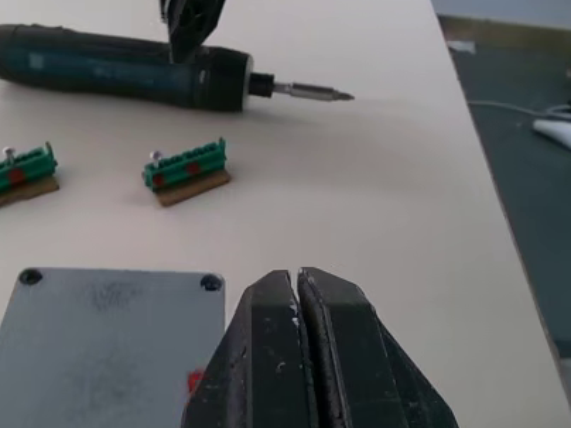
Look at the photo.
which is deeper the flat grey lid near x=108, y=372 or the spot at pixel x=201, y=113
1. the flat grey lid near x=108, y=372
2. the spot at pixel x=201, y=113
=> 2.
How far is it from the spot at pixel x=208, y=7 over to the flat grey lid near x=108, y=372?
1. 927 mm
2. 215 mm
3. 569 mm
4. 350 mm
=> 2.
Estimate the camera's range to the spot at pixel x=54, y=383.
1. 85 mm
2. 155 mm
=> 2.
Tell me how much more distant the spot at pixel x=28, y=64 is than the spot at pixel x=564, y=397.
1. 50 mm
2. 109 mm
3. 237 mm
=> 2.
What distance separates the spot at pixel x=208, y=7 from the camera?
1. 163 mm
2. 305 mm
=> 2.
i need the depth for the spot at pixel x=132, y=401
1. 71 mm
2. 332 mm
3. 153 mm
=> 3.
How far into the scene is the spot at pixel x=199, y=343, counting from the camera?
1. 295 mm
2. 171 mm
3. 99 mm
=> 2.
